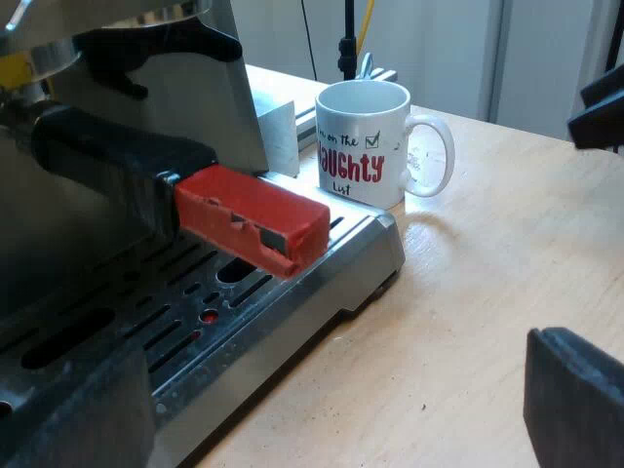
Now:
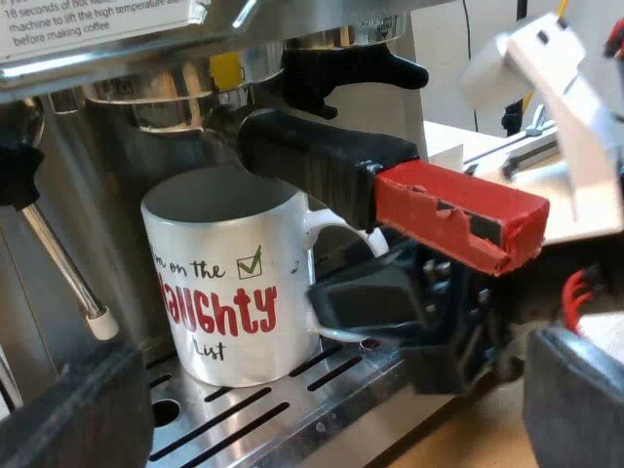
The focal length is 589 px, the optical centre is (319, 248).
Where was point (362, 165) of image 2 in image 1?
[159, 176]
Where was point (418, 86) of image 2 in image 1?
[233, 59]
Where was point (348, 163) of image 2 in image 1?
[145, 174]
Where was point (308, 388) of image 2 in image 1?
[148, 370]
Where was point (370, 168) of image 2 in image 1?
[167, 179]
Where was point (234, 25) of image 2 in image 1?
[9, 29]
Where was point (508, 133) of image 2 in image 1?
[345, 75]
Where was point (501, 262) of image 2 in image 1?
[289, 269]
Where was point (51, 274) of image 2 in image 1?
out of view
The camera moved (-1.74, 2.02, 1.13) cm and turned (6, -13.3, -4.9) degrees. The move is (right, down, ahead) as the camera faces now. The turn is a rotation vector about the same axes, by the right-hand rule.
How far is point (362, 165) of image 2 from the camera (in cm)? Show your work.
Same point in image 1: (159, 176)
Lens distortion: small
Without the rotation = (159, 176) rotated by (-6, 13.3, 4.9) degrees = (304, 232)
Shift in y = 232 - 165 = 67 px
Pixels from centre = 232 - 248 = -16 px
Depth = (focal length · move down - pixels from centre · move ahead) / shift = (589 · 2.02 - (-16) · 1.13) / 67 = (1189.78 - (-18.08)) / 67 = 1207.86 / 67 = 18.0 cm
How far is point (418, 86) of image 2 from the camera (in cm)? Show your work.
Same point in image 1: (233, 59)
Lens distortion: small
Without the rotation = (233, 59) rotated by (-6, 13.3, 4.9) degrees = (384, 125)
Shift in y = 125 - 86 = 39 px
Pixels from centre = 125 - 248 = -123 px
Depth = (focal length · move down - pixels from centre · move ahead) / shift = (589 · 2.02 - (-123) · 1.13) / 39 = (1189.78 - (-138.99)) / 39 = 1328.77 / 39 = 34.1 cm
